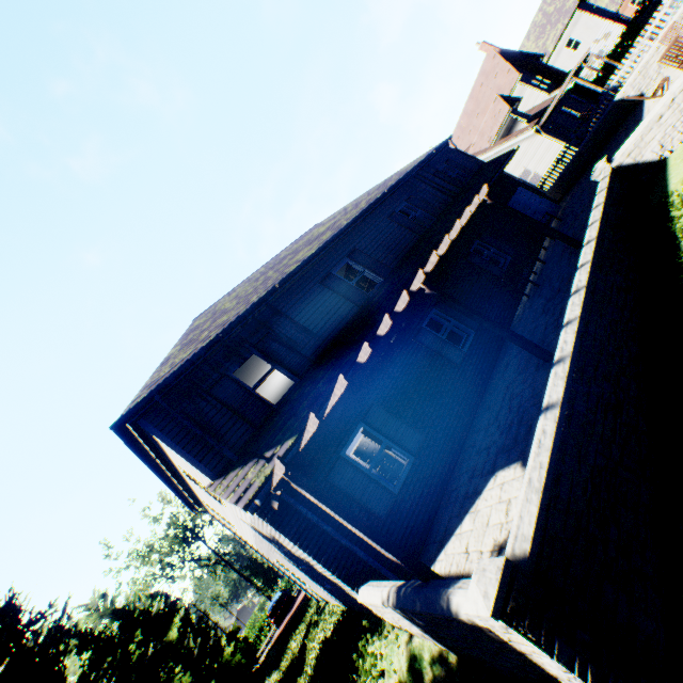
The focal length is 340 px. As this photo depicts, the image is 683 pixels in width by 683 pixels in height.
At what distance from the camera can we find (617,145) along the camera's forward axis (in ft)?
42.5

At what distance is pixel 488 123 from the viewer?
25.8m

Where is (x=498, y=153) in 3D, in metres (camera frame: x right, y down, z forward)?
(11.47, -13.72, 24.88)

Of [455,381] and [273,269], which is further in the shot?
[273,269]

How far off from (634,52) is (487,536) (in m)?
22.1

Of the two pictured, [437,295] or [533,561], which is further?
[437,295]

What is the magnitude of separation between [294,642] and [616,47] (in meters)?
55.9

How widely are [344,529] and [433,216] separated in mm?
12711

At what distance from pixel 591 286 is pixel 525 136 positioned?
23665 mm

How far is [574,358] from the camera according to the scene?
14.0ft

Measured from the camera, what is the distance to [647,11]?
29562 millimetres

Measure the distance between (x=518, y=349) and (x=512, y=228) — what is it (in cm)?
860

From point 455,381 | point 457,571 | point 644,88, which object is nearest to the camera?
point 457,571

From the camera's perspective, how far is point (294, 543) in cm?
695

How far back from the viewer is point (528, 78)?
3067cm

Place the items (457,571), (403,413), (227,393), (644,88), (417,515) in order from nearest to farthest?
(457,571) → (417,515) → (227,393) → (403,413) → (644,88)

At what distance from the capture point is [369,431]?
866 centimetres

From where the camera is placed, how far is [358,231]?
43.5 feet

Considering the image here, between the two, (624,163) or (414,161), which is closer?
(624,163)

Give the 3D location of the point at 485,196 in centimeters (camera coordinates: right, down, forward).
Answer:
(424, -427, 1009)

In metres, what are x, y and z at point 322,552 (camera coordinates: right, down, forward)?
(-0.38, 4.30, 6.96)

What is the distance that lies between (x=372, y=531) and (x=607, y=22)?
184 feet

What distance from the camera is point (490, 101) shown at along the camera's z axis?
3253 cm
